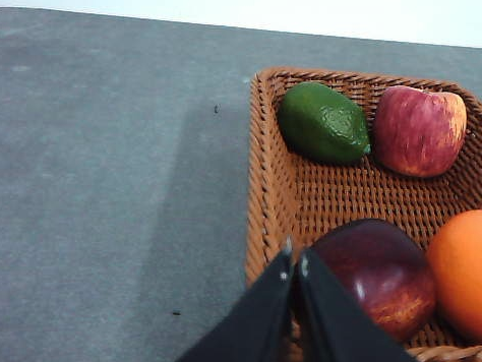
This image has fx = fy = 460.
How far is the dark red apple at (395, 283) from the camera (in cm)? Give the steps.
Real size ≈ 5.5 cm
Endpoints: (346, 225), (426, 320)
Size in pixels = √((426 - 346)² + (320 - 225)²) = 124 px
Depth = focal length · real size / size in pixels = 460 · 5.5 / 124 = 20.4 cm
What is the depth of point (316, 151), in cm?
36.3
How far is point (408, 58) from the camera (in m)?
0.680
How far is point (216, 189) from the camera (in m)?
0.352
